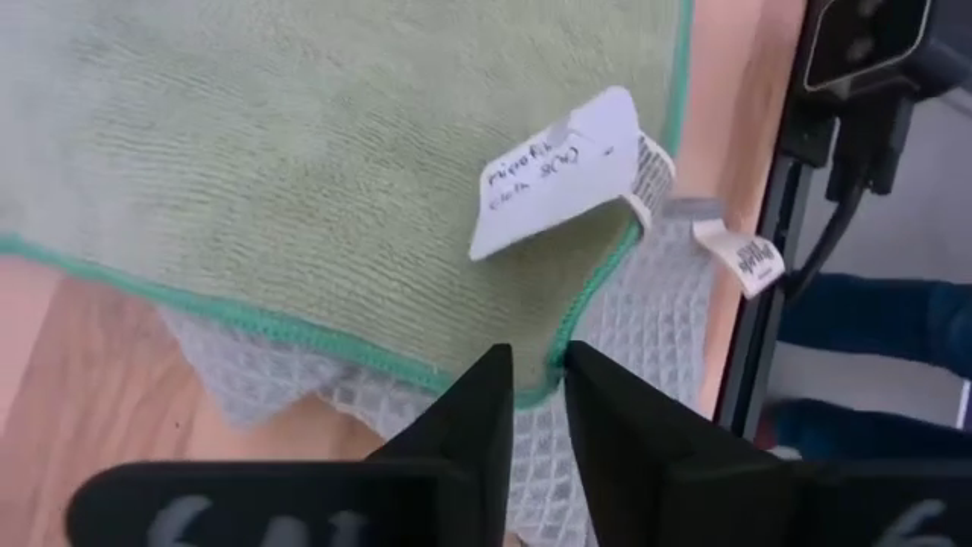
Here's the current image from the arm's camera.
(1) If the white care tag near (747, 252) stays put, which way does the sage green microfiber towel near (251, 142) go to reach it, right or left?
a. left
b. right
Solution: b.
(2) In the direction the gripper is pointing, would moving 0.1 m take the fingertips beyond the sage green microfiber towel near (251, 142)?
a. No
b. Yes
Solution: b.
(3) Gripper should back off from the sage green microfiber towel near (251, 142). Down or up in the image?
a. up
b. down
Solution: b.
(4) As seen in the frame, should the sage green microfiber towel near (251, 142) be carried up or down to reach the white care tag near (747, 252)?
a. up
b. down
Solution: b.
